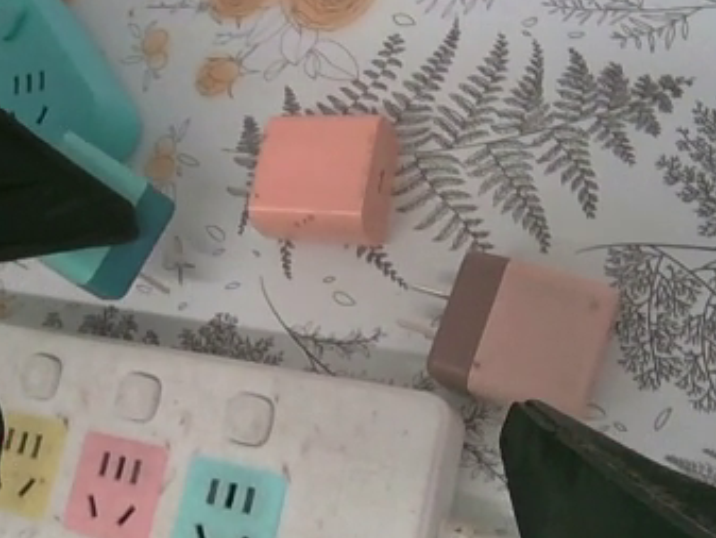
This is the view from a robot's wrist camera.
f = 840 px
1. I want to know the distance between the gripper fingertips and the pink plug at pixel <321, 179>. (Unit: cm) Leave out the unit.
14.5
